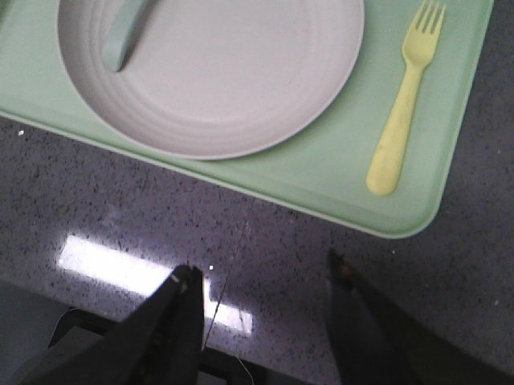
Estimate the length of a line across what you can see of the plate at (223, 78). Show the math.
Real size: about 19.7 cm
Edge pixels: (71, 79), (346, 79)
Apparent size = 346 - 71 = 275 px
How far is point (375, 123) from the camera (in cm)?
30.3
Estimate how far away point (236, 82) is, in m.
0.311
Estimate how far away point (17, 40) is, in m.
0.325
